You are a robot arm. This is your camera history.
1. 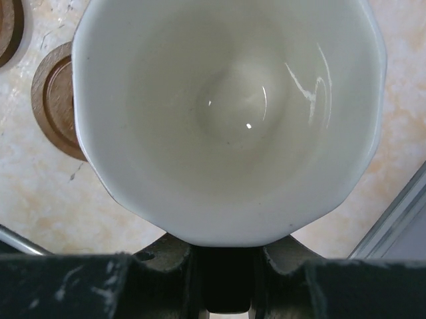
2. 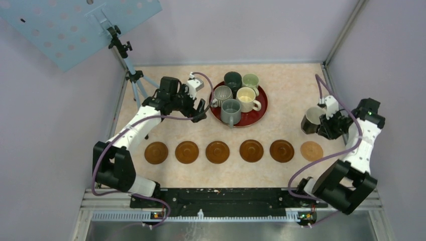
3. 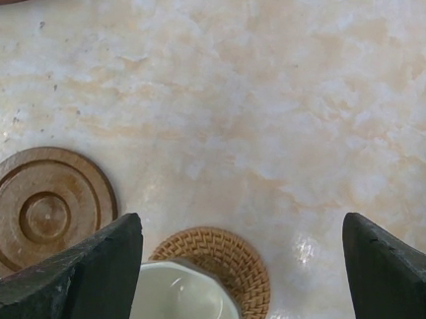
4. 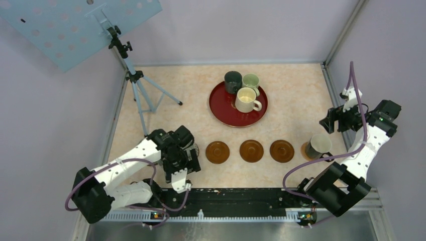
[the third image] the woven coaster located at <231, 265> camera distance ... 33 cm.
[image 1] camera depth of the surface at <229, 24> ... 9 cm.
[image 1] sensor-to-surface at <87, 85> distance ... 8 cm.
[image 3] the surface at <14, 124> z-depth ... 36 cm.
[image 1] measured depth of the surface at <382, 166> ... 27 cm.
